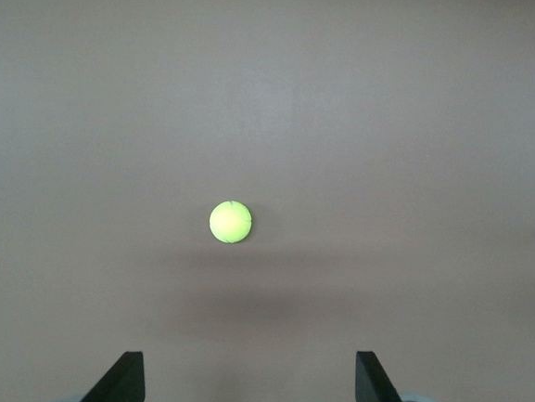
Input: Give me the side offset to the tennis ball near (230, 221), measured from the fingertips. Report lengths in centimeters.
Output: 5.7 centimeters to the left
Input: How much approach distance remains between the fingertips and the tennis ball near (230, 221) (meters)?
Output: roughly 0.394 meters
